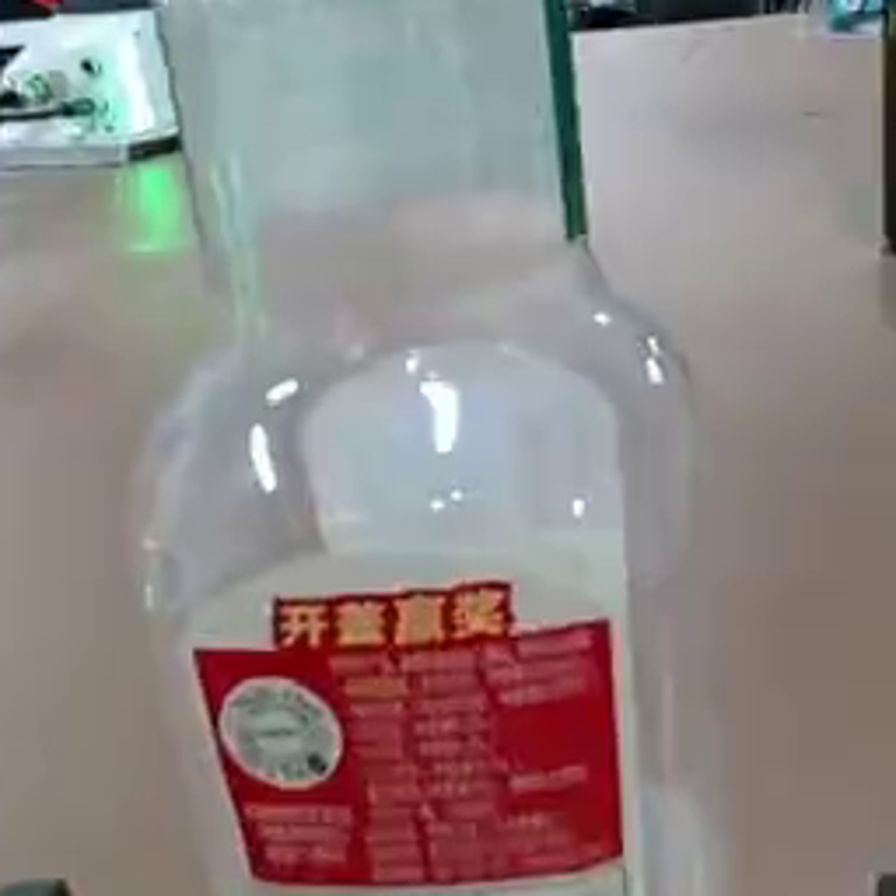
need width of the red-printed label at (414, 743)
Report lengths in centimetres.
4.0 centimetres
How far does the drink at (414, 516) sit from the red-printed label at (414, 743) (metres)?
0.023 metres
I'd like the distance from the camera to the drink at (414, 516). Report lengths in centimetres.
12.8 centimetres
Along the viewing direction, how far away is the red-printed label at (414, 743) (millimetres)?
132 millimetres
